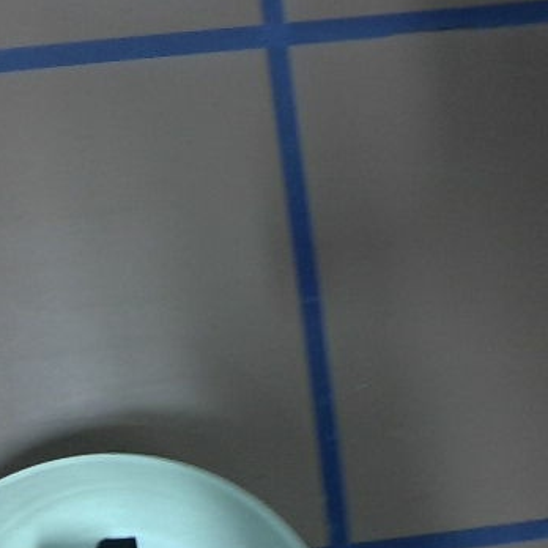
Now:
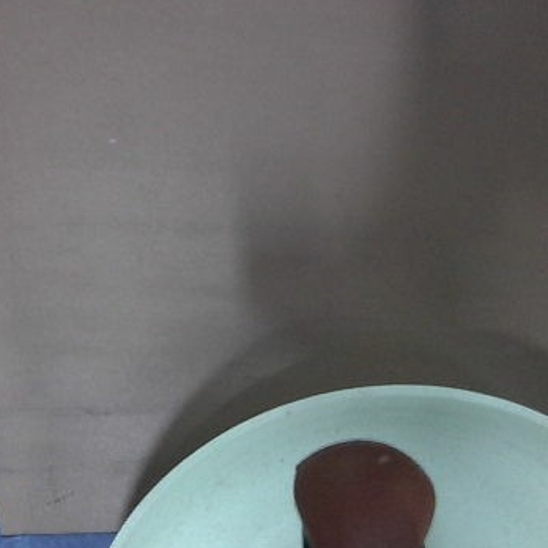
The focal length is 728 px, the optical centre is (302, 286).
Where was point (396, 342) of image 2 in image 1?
[94, 427]
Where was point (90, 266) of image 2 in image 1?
out of view
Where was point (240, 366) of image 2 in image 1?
out of view
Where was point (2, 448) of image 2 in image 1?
out of view
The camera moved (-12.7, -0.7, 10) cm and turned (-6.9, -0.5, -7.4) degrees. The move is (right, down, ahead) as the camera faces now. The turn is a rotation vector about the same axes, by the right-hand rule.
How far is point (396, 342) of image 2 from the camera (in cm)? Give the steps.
Same point in image 1: (94, 427)
Lens distortion: small
Corrected for the turn = (94, 427) rotated by (6.9, 0.5, 7.4) degrees = (93, 311)
Shift in x = 93 - 396 = -303 px
Pixels from centre = 93 - 302 = -209 px
Depth = (focal length × move right - pixels from centre × move ahead) / shift = (728 × (-12.7) - (-209) × 10) / (-303) = (-9245.6 - (-2090)) / (-303) = -7155.6 / (-303) = 23.6 cm
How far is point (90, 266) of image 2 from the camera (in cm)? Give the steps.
Same point in image 1: out of view, so can't triangulate
Estimated depth ≈ 23.0 cm
